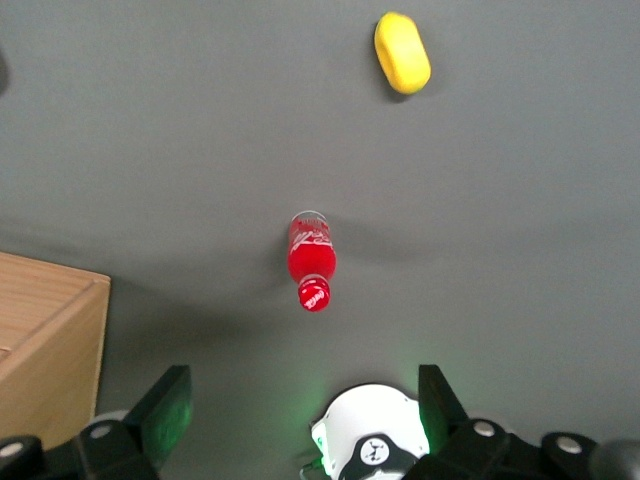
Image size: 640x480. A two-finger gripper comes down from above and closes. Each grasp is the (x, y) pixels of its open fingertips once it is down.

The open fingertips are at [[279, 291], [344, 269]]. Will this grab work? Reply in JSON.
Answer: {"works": true}

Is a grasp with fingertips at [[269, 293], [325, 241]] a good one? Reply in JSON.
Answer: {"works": false, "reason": "slips"}

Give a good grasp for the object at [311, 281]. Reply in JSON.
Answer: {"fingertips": [[286, 286], [339, 279]]}

